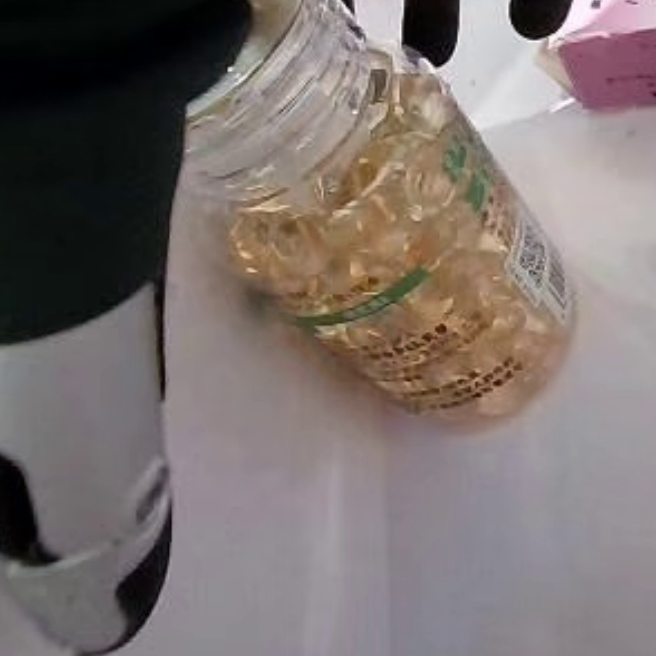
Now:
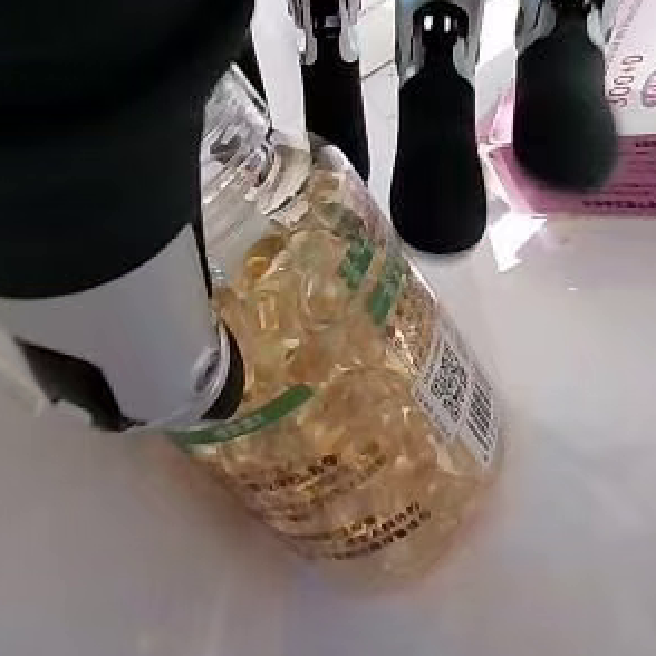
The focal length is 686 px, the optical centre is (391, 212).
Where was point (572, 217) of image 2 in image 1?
[641, 108]
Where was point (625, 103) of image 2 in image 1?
out of view
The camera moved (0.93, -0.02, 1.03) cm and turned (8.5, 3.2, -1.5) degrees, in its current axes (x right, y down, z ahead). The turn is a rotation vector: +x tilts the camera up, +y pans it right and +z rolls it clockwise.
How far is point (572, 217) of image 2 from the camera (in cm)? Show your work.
In image 1: (641, 108)
Lens distortion: small
Without the rotation = (641, 108) rotated by (-8.5, -3.2, 1.5) degrees = (597, 217)
Parallax in x = 597 - 572 = 25 px
Pixels from centre = 597 - 391 = 206 px
Depth = (focal length * move right - pixels from centre * move ahead) / parallax = (686 * 0.93 - 206 * 1.03) / 25 = (637.98 - 212.18) / 25 = 425.8 / 25 = 17.0 cm
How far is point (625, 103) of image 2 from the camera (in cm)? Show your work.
In image 1: out of view, so can't triangulate
Estimated depth ~ 15.0 cm
